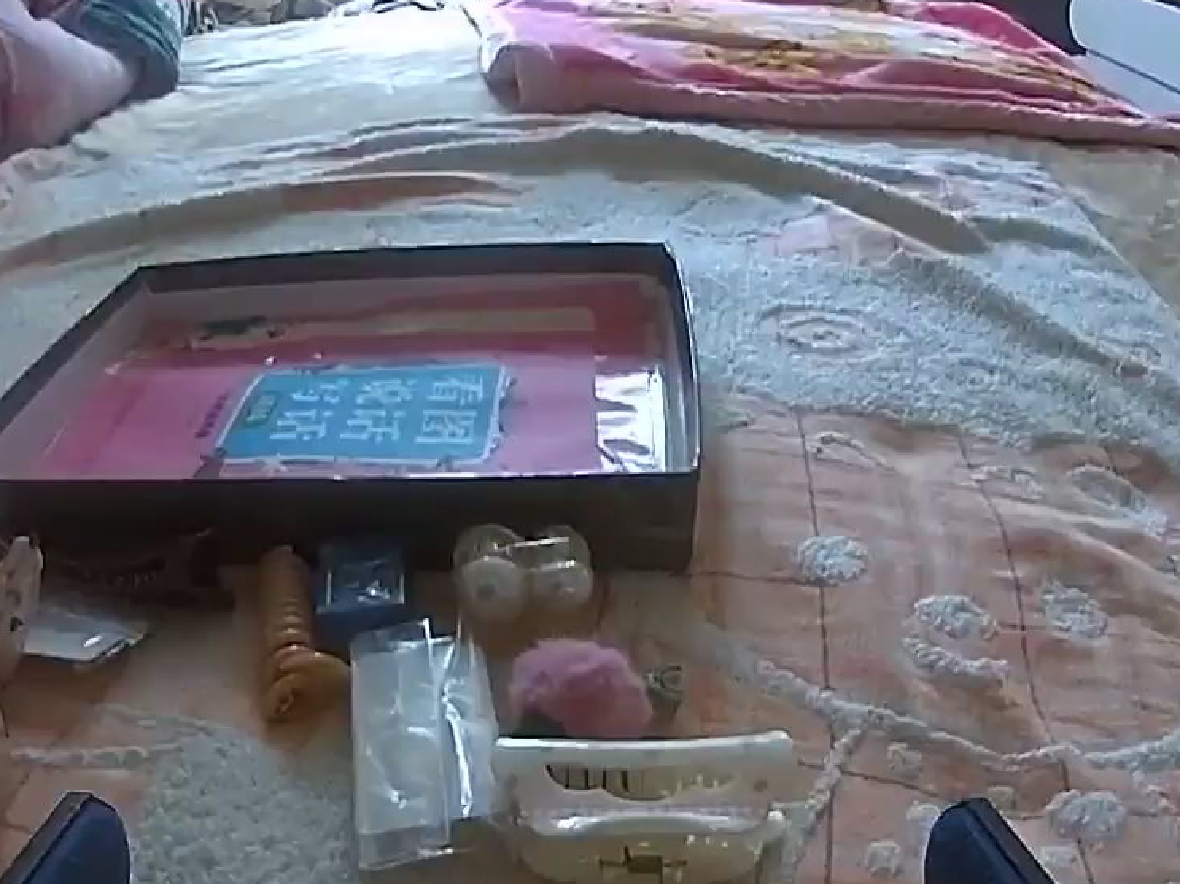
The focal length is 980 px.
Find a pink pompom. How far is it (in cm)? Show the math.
Location: (578, 687)
Opposite edges: (509, 688), (646, 688)
Apparent size = 646 - 509 = 137 px
Real size: about 3.7 cm
Distance = focal length * real size / apparent size = 980 * 3.7 / 137 = 26.5 cm
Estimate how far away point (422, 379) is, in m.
0.454
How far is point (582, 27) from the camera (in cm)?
127.3
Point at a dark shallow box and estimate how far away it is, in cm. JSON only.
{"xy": [419, 393], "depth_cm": 44.0}
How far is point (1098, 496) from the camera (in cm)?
35.9
